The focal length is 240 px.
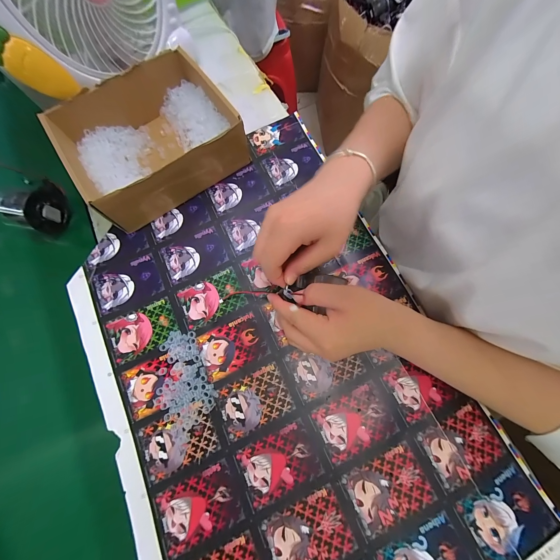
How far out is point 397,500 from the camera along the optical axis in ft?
0.786

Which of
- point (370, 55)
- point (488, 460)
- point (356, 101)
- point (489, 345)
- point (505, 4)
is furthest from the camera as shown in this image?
point (356, 101)

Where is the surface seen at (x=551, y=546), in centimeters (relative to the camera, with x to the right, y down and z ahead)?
(25.9, 25.5, 22.5)

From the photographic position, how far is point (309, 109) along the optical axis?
1394 mm

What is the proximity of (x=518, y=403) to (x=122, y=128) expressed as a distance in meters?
0.597

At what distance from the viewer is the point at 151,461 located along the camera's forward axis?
0.258m

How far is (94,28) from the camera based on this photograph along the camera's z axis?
298mm

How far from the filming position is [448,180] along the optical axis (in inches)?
8.08

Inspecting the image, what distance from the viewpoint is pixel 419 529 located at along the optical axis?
23.2 cm

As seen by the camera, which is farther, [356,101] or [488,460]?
[356,101]

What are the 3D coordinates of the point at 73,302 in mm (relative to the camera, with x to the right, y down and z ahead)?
(-259, 28, 296)

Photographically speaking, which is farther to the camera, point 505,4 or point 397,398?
point 397,398

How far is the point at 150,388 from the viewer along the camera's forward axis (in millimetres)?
279

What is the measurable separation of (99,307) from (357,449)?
347mm

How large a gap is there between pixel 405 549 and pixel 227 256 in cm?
36.2

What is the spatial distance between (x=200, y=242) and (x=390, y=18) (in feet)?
3.630

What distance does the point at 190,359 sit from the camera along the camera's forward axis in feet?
0.925

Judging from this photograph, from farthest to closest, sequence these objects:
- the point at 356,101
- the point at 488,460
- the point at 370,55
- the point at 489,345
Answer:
the point at 356,101, the point at 370,55, the point at 488,460, the point at 489,345

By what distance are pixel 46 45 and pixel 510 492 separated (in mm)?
710

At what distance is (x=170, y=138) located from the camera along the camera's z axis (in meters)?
0.369

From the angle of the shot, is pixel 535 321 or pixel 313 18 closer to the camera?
pixel 535 321

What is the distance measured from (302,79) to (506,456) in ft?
5.021

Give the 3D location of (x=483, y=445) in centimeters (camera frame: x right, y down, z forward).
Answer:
(21.6, 17.6, 25.1)
